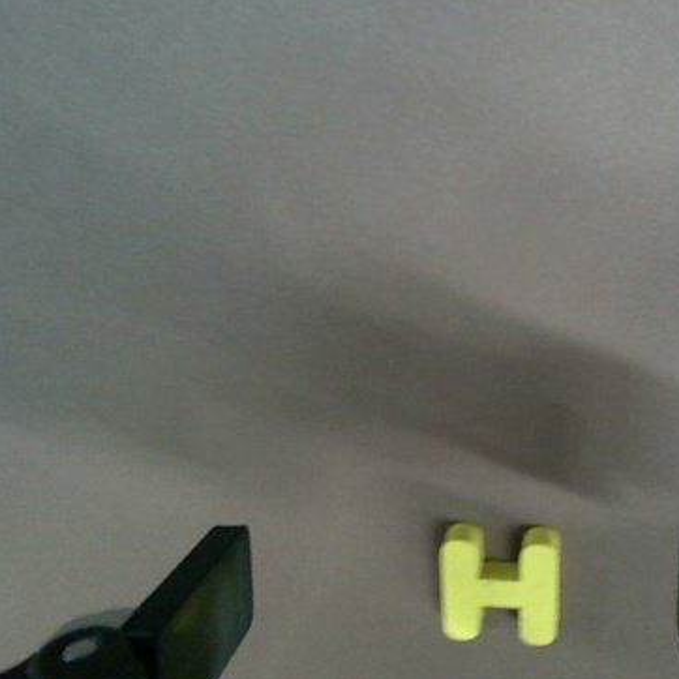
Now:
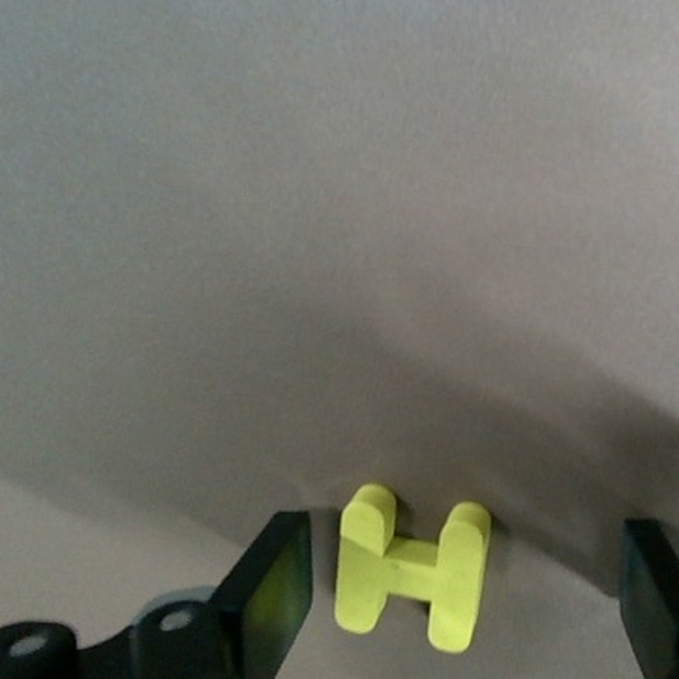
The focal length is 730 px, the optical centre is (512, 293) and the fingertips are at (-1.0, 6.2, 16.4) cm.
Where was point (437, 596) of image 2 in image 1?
[523, 603]
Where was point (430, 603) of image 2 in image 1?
[518, 609]
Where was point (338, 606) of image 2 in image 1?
[446, 621]
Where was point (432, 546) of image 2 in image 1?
[514, 565]
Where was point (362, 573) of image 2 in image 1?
[463, 593]
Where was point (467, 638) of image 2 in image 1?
[553, 633]
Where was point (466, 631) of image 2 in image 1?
[551, 628]
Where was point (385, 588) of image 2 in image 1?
[481, 602]
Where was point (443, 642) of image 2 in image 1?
[534, 639]
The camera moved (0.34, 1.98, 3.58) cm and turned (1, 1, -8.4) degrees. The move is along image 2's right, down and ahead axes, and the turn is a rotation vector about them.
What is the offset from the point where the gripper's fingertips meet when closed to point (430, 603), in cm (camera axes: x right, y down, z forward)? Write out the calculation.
In image 1: (518, 609)
Lens distortion: small
Without the rotation = (518, 609) rotated by (-1, -1, 8.4) degrees = (458, 621)
Shift in x = 458 − 430 = 28 px
Pixels from centre = 458 − 512 = -54 px
Depth = (focal length × move right − pixels from centre × move ahead) ÷ shift = (730 × 0.34 − (-54) × 3.58) ÷ 28 = (248.2 − (-193.32)) ÷ 28 = 441.52 ÷ 28 = 15.8 cm
Right of the camera = (x − centre x) × depth ÷ focal length = (430 − 512) × 15.8 ÷ 730 = -1.8 cm
Down from the camera = (y − centre y) × depth ÷ focal length = (603 − 293) × 15.8 ÷ 730 = 6.7 cm
Offset = (right, down, depth) − fingertips = (-1.8, 6.7, 15.8) − (-1.0, 6.2, 16.4) = (-0.8, 0.5, -0.6) cm
Between the fingers? yes
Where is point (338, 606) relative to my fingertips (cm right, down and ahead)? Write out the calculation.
In image 1: (446, 621)
Lens distortion: small
Without the rotation = (446, 621) rotated by (-1, -1, 8.4) degrees = (384, 623)
Shift in x = 384 − 338 = 46 px
Pixels from centre = 384 − 512 = -128 px
Depth = (focal length × move right − pixels from centre × move ahead) ÷ shift = (730 × 0.34 − (-128) × 3.58) ÷ 46 = (248.2 − (-458.24)) ÷ 46 = 706.44 ÷ 46 = 15.4 cm
Right of the camera = (x − centre x) × depth ÷ focal length = (338 − 512) × 15.4 ÷ 730 = -3.7 cm
Down from the camera = (y − centre y) × depth ÷ focal length = (606 − 293) × 15.4 ÷ 730 = 6.6 cm
Offset = (right, down, depth) − fingertips = (-3.7, 6.6, 15.4) − (-1.0, 6.2, 16.4) = (-2.7, 0.4, -1.0) cm
Between the fingers? maybe
